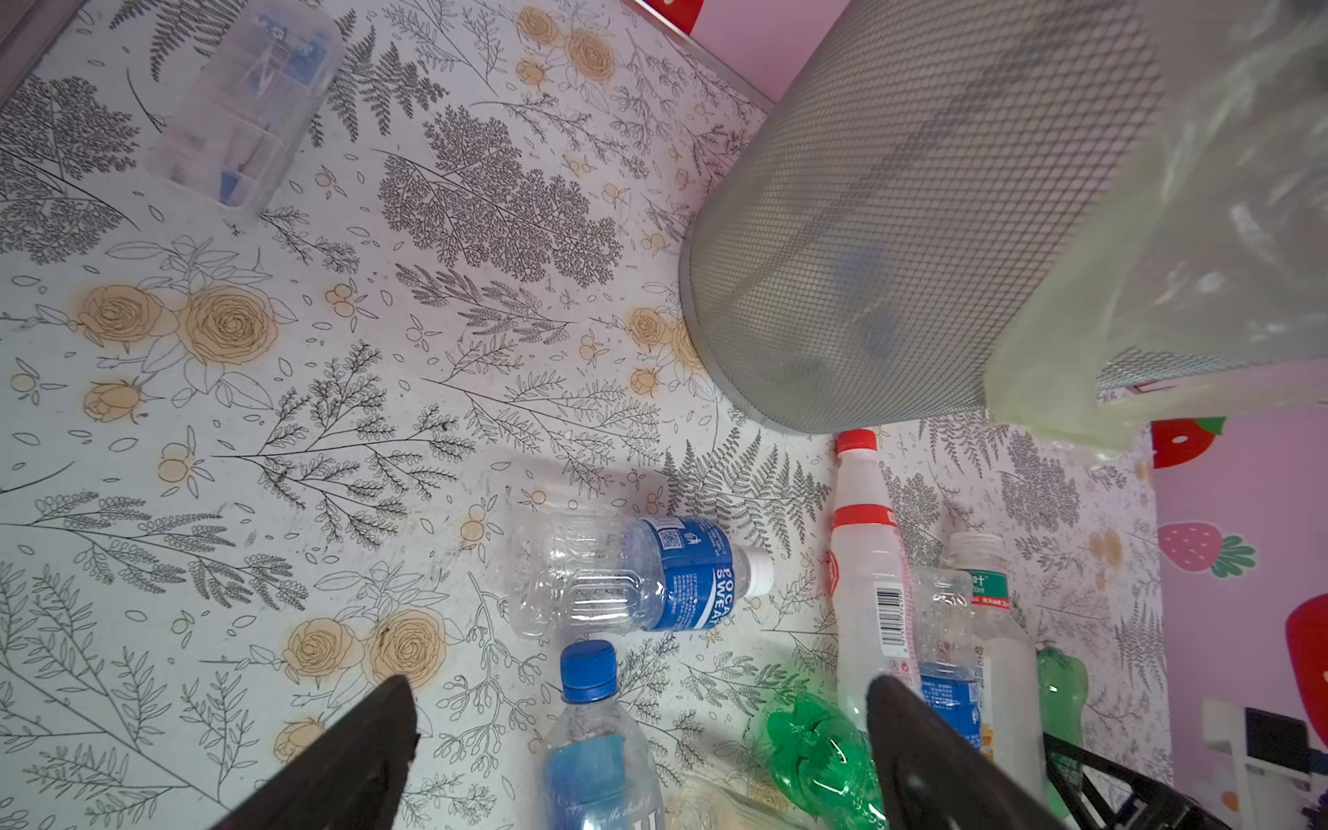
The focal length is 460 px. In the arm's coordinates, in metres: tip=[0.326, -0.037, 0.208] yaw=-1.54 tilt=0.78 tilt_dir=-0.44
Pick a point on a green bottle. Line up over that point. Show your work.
Green bottle: pixel (823, 770)
Going straight down, the gripper lands at: (499, 601)
Offset right in the picture ≈ 0.192 m
Offset up in the picture ≈ -0.099 m
Picture right, in the arm's axes = (cos(yaw), sin(yaw)) = (cos(-1.54), sin(-1.54)) = (0.031, -1.000)
Picture up, in the arm's axes = (-sin(yaw), cos(yaw)) = (1.000, 0.031)
Move = offset right · picture right + offset up · picture up = 0.192 · (0.031, -1.000) + (-0.099) · (1.000, 0.031) = (-0.093, -0.195) m
Target = tip + move = (0.326, -0.037) + (-0.093, -0.195) = (0.233, -0.232) m
Distance to move = √((-0.093)² + (-0.195)²) = 0.216 m
Lined up to begin with (within 0.02 m)? 0.216 ≥ 0.02, so no
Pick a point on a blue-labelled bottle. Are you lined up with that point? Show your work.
Blue-labelled bottle: pixel (652, 595)
Going straight down, the gripper lands at: (499, 601)
Offset right in the picture ≈ 0.070 m
Offset up in the picture ≈ 0.005 m
Picture right, in the arm's axes = (cos(yaw), sin(yaw)) = (cos(-1.54), sin(-1.54)) = (0.031, -1.000)
Picture up, in the arm's axes = (-sin(yaw), cos(yaw)) = (1.000, 0.031)
Move = offset right · picture right + offset up · picture up = 0.070 · (0.031, -1.000) + 0.005 · (1.000, 0.031) = (0.007, -0.070) m
Target = tip + move = (0.326, -0.037) + (0.007, -0.070) = (0.333, -0.107) m
Distance to move = √(0.007² + (-0.070)²) = 0.070 m
Lined up (within 0.02 m)? 0.070 ≥ 0.02, so no
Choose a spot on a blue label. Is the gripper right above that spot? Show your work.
Blue label: pixel (694, 543)
Going straight down, the gripper lands at: (499, 601)
Offset right in the picture ≈ 0.097 m
Offset up in the picture ≈ 0.030 m
Picture right, in the arm's axes = (cos(yaw), sin(yaw)) = (cos(-1.54), sin(-1.54)) = (0.031, -1.000)
Picture up, in the arm's axes = (-sin(yaw), cos(yaw)) = (1.000, 0.031)
Move = offset right · picture right + offset up · picture up = 0.097 · (0.031, -1.000) + 0.030 · (1.000, 0.031) = (0.033, -0.096) m
Target = tip + move = (0.326, -0.037) + (0.033, -0.096) = (0.359, -0.133) m
Distance to move = √(0.033² + (-0.096)²) = 0.102 m
Lined up (within 0.02 m)? 0.102 ≥ 0.02, so no
